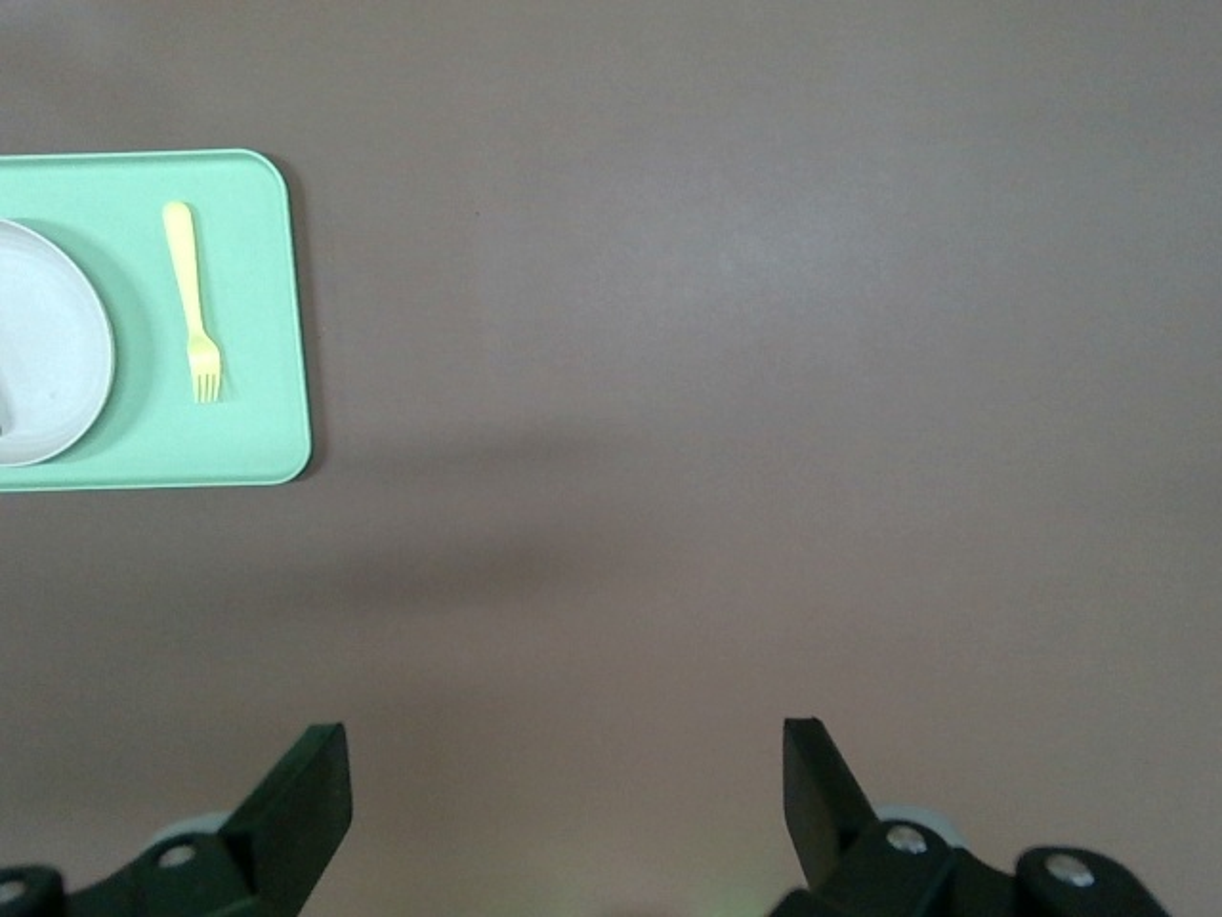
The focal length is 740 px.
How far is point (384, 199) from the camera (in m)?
0.581
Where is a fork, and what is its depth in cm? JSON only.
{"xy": [180, 228], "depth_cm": 58.2}
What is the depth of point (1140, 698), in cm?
64.4
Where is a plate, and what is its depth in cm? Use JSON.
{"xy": [58, 344], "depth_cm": 59.8}
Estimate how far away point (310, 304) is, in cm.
59.6
